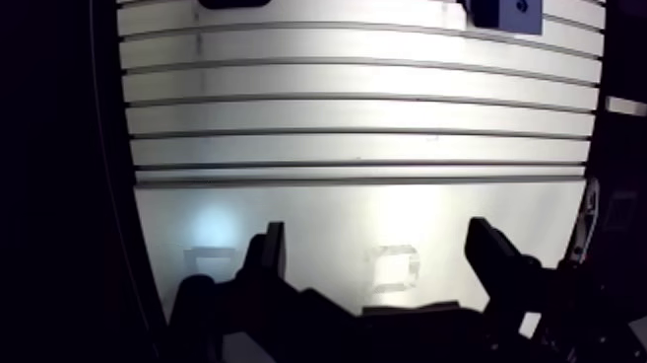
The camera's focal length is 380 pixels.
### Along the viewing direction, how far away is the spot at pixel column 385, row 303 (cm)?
Roughly 64.6 centimetres.

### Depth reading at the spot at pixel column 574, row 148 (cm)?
Close to 57.8 centimetres.

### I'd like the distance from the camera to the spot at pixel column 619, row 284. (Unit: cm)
Looks like 206.4 centimetres.

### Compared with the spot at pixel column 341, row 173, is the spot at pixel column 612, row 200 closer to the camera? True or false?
false

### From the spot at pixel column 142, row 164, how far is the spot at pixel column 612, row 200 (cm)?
About 242.2 centimetres apart.

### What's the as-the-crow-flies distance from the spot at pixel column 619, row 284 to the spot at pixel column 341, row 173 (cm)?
That's roughly 273.3 centimetres.

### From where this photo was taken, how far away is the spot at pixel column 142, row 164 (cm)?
I'd estimate 53.2 centimetres.

